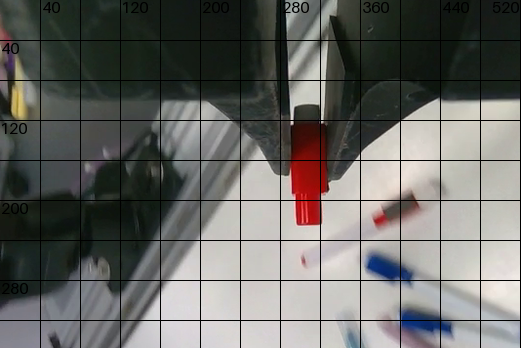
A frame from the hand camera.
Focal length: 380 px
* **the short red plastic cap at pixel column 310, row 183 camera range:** 13 cm.
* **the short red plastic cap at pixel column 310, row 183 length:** 3 cm.
